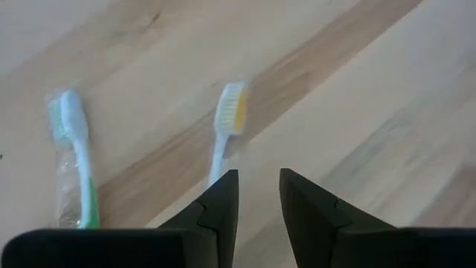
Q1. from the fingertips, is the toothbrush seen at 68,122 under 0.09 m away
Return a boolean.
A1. false

